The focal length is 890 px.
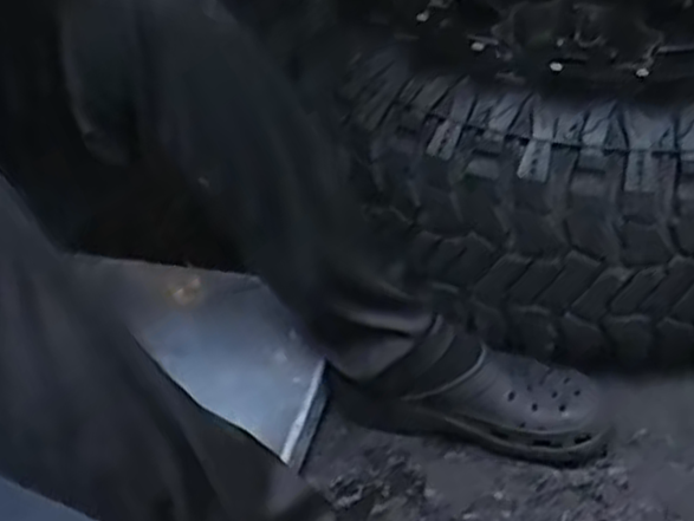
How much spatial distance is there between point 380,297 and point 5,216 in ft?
1.131

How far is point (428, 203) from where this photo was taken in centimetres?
79.1

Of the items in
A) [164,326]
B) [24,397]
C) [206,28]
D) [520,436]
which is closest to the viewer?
[24,397]

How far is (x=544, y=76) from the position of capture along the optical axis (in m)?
0.798

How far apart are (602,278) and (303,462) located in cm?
32.1

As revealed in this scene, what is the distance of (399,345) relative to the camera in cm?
77.7

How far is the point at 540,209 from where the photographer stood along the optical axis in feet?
2.432

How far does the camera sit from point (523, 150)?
0.733 m

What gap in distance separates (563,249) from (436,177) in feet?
0.416

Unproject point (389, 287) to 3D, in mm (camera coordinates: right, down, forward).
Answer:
(37, 24, 770)

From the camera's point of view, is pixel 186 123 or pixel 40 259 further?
pixel 186 123

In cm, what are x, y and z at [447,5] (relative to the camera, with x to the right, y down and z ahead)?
(12.9, -32.6, 112.1)

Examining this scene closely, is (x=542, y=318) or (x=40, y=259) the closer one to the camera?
(x=40, y=259)

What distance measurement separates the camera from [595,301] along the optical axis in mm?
794

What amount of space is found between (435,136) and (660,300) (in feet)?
0.829

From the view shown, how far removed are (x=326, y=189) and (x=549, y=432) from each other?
305 millimetres

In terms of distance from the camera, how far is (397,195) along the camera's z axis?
2.651ft

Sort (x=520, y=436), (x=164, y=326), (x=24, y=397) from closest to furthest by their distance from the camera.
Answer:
(x=24, y=397)
(x=520, y=436)
(x=164, y=326)

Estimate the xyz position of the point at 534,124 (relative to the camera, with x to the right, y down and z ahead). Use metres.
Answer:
(0.160, -0.116, 0.742)

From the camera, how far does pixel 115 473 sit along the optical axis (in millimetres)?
533

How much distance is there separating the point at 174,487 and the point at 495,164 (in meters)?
0.369

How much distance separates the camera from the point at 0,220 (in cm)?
50.1

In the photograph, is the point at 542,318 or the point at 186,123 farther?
the point at 542,318
